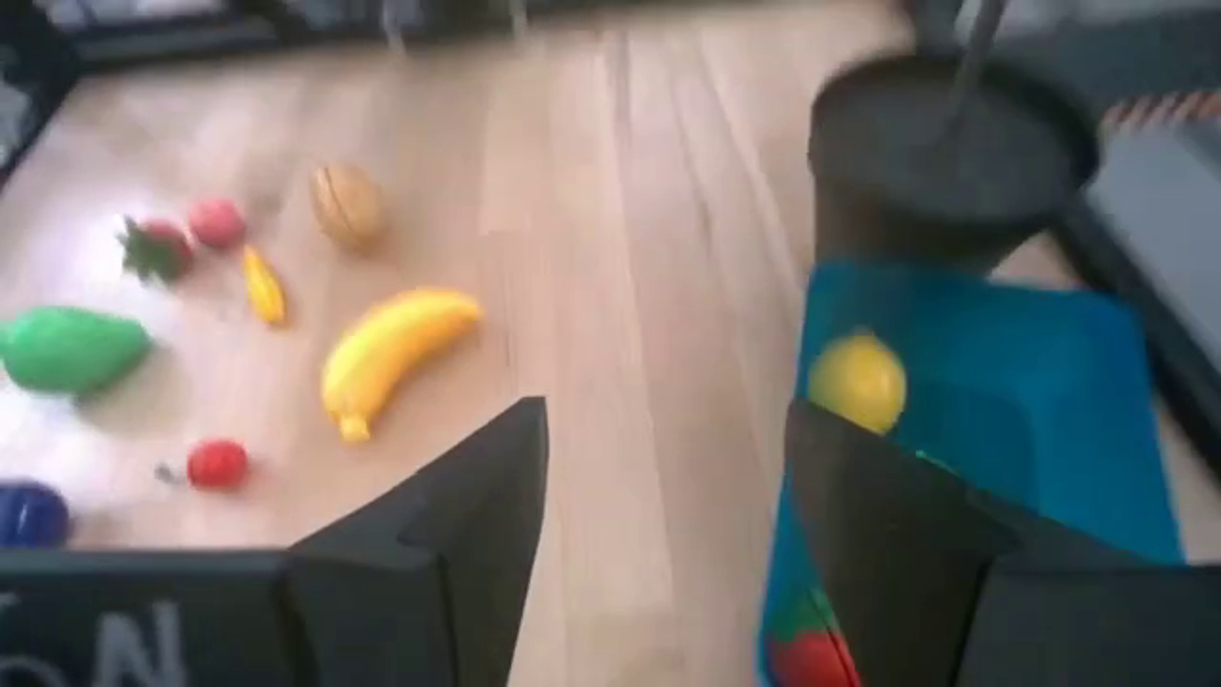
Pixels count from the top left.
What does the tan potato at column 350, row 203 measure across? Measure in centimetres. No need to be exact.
Around 4 centimetres across.
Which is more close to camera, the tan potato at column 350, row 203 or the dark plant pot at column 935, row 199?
Pretty sure it's the dark plant pot.
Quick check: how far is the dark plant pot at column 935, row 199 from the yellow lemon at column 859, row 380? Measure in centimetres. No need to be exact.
The distance is about 8 centimetres.
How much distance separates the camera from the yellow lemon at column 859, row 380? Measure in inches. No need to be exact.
Looks like 11 inches.
